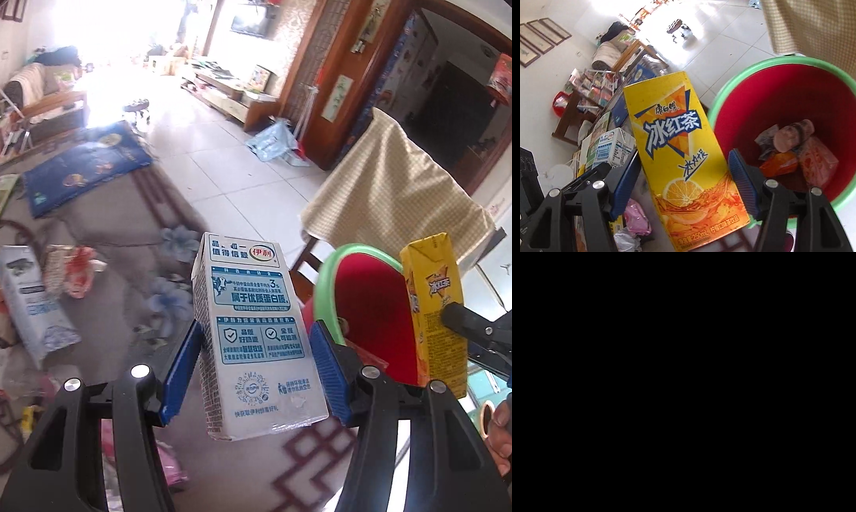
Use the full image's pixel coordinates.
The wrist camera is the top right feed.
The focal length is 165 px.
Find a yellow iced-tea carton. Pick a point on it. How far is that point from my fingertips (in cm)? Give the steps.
Where the fingertips would meet: at (686, 154), depth: about 12.9 cm
Yellow iced-tea carton: at (684, 155), depth: about 10.8 cm
Forward = object depth - fingertip depth = 10.8 - 12.9 = -2.1 cm
Right of the fingertips: about -0.2 cm
Down from the fingertips: about -0.5 cm
Distance = sqrt(forward^2 + right^2 + down^2) = sqrt((-2.1)^2 + (-0.2)^2 + (-0.5)^2) = 2.2 cm
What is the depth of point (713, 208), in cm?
9.6
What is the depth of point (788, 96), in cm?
26.9
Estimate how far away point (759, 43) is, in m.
1.34
